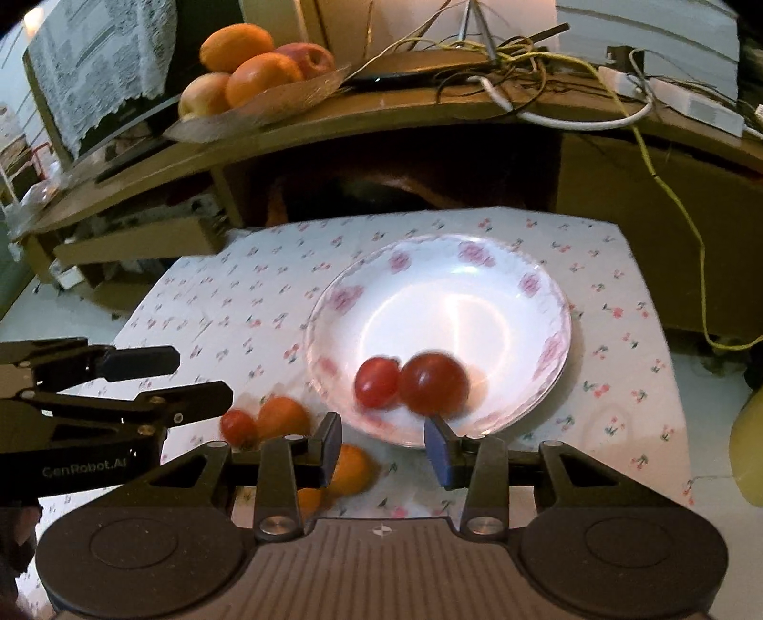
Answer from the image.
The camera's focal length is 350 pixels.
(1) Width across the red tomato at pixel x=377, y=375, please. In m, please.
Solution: Around 0.026 m
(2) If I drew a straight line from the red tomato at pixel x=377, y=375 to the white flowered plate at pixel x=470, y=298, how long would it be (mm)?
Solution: Around 104 mm
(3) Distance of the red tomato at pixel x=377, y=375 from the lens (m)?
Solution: Around 0.208 m
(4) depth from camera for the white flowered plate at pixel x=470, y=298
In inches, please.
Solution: Around 10.4 in
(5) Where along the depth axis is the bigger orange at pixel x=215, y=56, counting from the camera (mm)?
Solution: Around 279 mm
